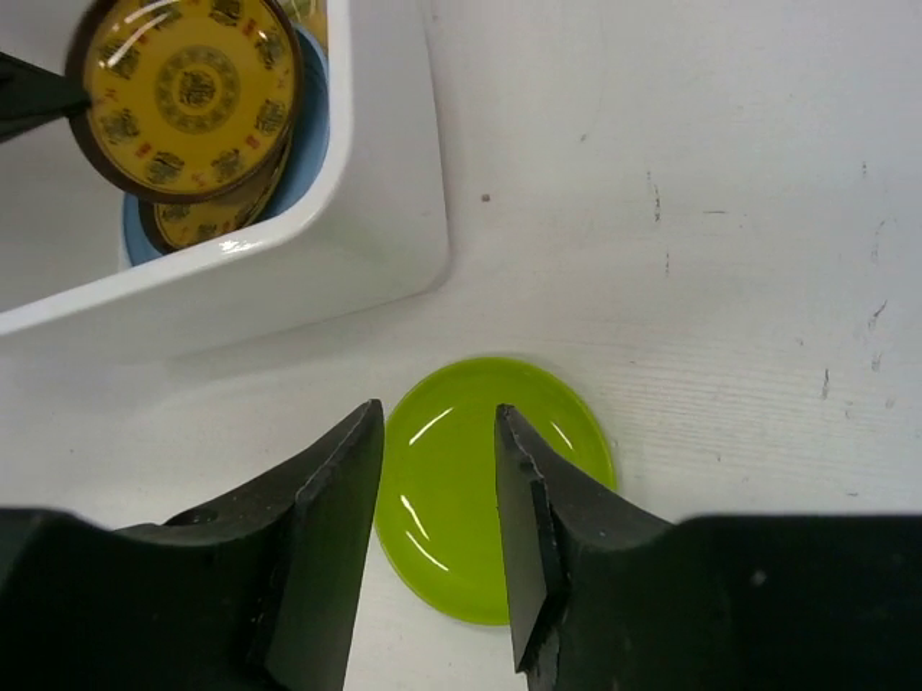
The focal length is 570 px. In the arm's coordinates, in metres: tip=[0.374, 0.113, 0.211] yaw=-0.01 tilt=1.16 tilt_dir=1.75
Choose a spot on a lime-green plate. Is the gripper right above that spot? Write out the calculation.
Lime-green plate: at (437, 518)
Going straight down, the gripper lands at: (583, 455)
Gap right in the image ≈ -0.090 m
Gap up in the image ≈ -0.038 m
Image right, in the arm's axes = (cos(yaw), sin(yaw)) = (cos(-0.01), sin(-0.01)) = (1.000, -0.010)
Image up, in the arm's axes = (-sin(yaw), cos(yaw)) = (0.010, 1.000)
Move = gap right × image right + gap up × image up = -0.090 × (1.000, -0.010) + (-0.038) × (0.010, 1.000) = (-0.090, -0.037) m
Goal = tip + move = (0.374, 0.113) + (-0.090, -0.037) = (0.284, 0.076) m
Length of the move = √((-0.090)² + (-0.037)²) = 0.097 m
Lined up (within 0.02 m)? 0.097 ≥ 0.02, so no
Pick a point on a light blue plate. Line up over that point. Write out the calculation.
Light blue plate: at (311, 128)
Going straight down, the gripper lands at: (583, 455)
Gap right in the image ≈ -0.135 m
Gap up in the image ≈ 0.188 m
Image right, in the arm's axes = (cos(yaw), sin(yaw)) = (cos(-0.01), sin(-0.01)) = (1.000, -0.010)
Image up, in the arm's axes = (-sin(yaw), cos(yaw)) = (0.010, 1.000)
Move = gap right × image right + gap up × image up = -0.135 × (1.000, -0.010) + 0.188 × (0.010, 1.000) = (-0.133, 0.189) m
Goal = tip + move = (0.374, 0.113) + (-0.133, 0.189) = (0.241, 0.302) m
Length of the move = √((-0.133)² + 0.189²) = 0.231 m
Lined up before moving (within 0.02 m)? 0.231 ≥ 0.02, so no
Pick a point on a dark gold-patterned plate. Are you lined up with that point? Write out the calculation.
Dark gold-patterned plate: at (190, 79)
Going straight down, the gripper lands at: (583, 455)
Gap right in the image ≈ -0.214 m
Gap up in the image ≈ 0.229 m
Image right, in the arm's axes = (cos(yaw), sin(yaw)) = (cos(-0.01), sin(-0.01)) = (1.000, -0.010)
Image up, in the arm's axes = (-sin(yaw), cos(yaw)) = (0.010, 1.000)
Move = gap right × image right + gap up × image up = -0.214 × (1.000, -0.010) + 0.229 × (0.010, 1.000) = (-0.212, 0.231) m
Goal = tip + move = (0.374, 0.113) + (-0.212, 0.231) = (0.162, 0.344) m
Length of the move = √((-0.212)² + 0.231²) = 0.314 m
Lined up (within 0.02 m)? 0.314 ≥ 0.02, so no
